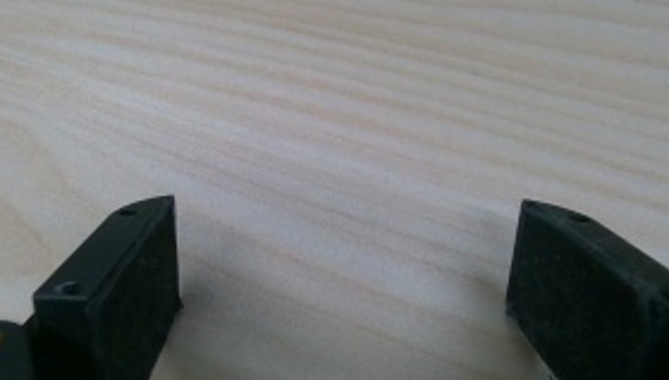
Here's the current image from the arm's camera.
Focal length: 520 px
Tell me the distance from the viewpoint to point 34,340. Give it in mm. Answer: approximately 60 millimetres
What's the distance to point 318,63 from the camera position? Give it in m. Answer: approximately 0.137 metres
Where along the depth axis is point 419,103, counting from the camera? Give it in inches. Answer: approximately 5.2 inches
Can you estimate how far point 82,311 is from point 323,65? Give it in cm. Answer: approximately 9.5 centimetres
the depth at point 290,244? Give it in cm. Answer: approximately 11.1 centimetres
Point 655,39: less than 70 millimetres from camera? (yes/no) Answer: no
